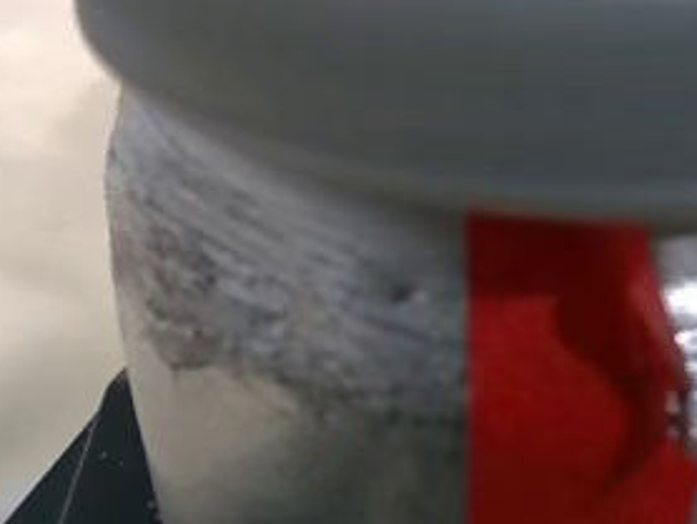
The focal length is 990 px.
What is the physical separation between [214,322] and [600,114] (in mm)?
24

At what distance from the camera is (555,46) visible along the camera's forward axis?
0.050 m

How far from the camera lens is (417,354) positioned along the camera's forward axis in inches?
2.12

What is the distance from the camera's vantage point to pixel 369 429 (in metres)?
0.054

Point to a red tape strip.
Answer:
(552,515)

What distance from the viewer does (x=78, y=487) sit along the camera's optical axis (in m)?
0.069

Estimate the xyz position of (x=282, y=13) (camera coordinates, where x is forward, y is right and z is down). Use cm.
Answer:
(5.2, -0.3, -1.3)

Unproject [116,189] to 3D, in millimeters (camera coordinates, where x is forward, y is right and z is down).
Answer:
(60, -14, -4)

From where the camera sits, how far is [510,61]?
5.1 cm

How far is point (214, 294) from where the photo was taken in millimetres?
56

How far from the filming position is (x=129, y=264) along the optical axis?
0.192 ft

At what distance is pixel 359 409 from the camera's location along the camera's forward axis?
0.054m
